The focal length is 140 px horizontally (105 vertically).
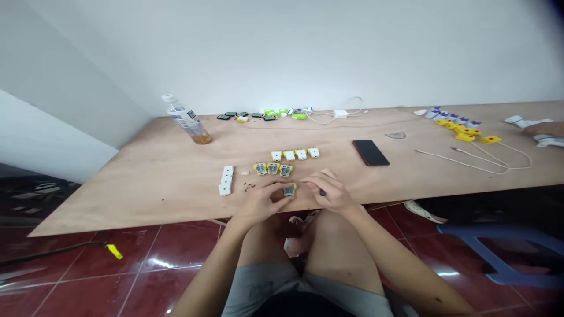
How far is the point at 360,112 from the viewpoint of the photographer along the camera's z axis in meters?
0.69

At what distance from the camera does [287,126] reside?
0.59m

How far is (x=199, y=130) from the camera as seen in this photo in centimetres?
45.6

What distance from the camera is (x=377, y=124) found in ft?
2.05

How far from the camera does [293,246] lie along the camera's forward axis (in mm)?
827

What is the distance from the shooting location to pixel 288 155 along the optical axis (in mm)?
453

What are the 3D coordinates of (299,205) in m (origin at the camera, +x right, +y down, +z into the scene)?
(0.029, 0.164, 0.355)

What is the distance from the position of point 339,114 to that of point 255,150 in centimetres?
46.9

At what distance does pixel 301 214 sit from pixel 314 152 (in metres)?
0.80

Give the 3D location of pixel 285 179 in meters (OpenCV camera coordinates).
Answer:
(-0.006, 0.085, 0.397)

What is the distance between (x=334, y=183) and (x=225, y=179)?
0.29 metres

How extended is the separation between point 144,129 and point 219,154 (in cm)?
38.0

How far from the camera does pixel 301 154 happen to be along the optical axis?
459mm

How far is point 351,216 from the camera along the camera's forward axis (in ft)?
0.96

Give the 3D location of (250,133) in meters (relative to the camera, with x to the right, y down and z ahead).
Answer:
(-0.153, -0.125, 0.559)

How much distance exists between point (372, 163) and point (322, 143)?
18.6 centimetres

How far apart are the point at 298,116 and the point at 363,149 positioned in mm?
347

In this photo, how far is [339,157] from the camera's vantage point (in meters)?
0.47
